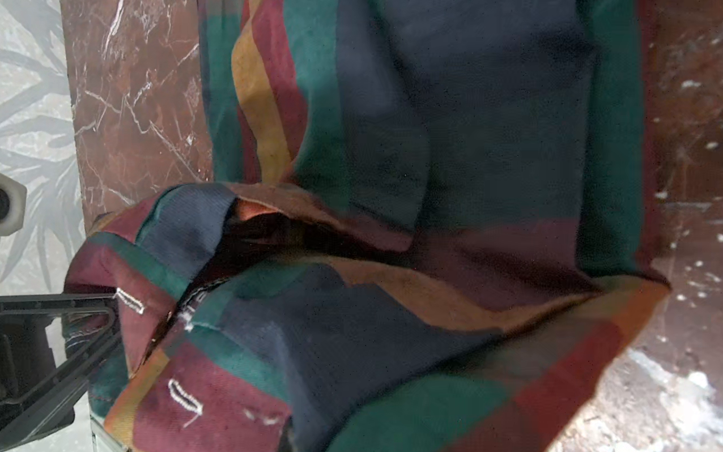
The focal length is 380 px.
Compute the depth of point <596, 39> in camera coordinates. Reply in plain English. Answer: 6.2 inches, roughly.
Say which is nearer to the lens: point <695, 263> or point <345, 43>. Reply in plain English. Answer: It's point <695, 263>.
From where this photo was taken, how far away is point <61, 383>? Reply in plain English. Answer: Roughly 6.4 inches.
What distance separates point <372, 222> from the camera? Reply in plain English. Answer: About 7.3 inches from the camera.
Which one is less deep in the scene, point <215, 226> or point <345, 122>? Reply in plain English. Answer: Point <215, 226> is closest.
